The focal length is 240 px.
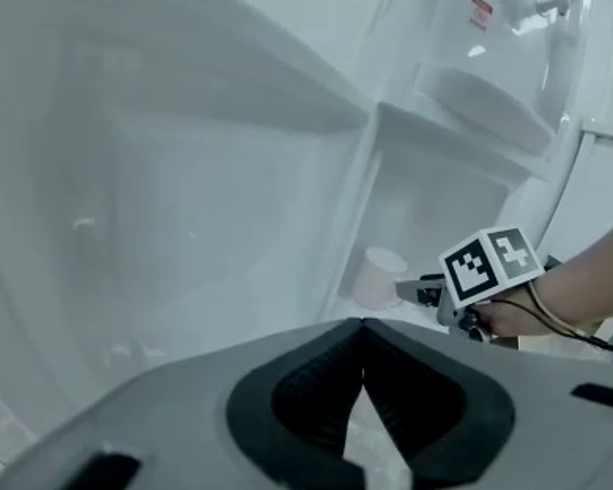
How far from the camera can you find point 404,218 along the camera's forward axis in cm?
32.0

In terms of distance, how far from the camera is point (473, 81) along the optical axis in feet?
0.535

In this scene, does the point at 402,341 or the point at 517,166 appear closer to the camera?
the point at 402,341

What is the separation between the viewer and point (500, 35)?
16.5cm

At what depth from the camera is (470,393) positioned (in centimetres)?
5.1

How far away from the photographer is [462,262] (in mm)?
178

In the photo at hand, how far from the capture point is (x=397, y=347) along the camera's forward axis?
3.17 inches

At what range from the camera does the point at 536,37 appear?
15.3 centimetres

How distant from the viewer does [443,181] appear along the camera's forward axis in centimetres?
28.2

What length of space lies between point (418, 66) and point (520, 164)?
0.183 metres

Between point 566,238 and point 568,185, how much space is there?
9.07 inches

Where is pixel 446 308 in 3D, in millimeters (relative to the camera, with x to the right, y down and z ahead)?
(131, 65, 204)

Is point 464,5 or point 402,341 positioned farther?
point 464,5

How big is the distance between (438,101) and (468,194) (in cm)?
16.9

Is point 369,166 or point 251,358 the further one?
point 369,166

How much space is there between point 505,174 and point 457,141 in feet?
0.388

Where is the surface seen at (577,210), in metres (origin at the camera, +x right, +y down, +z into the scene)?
(1.067, -0.092, 0.568)

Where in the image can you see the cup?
[380,270]
